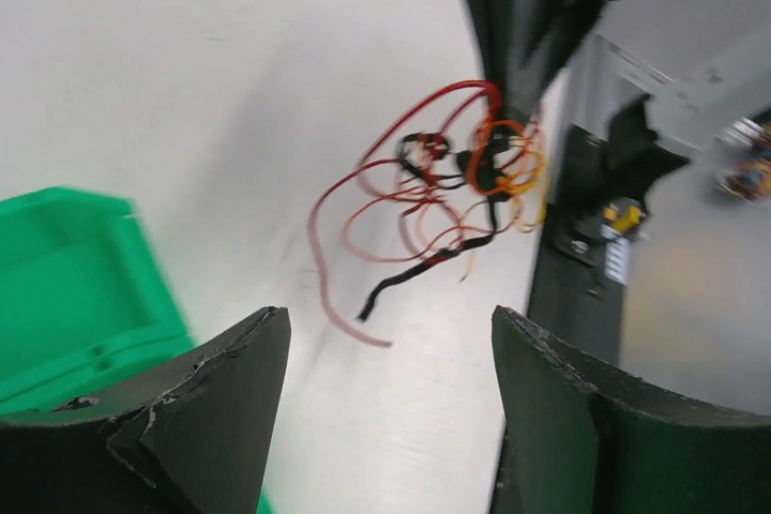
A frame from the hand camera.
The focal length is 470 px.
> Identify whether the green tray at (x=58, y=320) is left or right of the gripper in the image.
left
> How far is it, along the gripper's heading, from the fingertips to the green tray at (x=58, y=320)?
~0.105 m
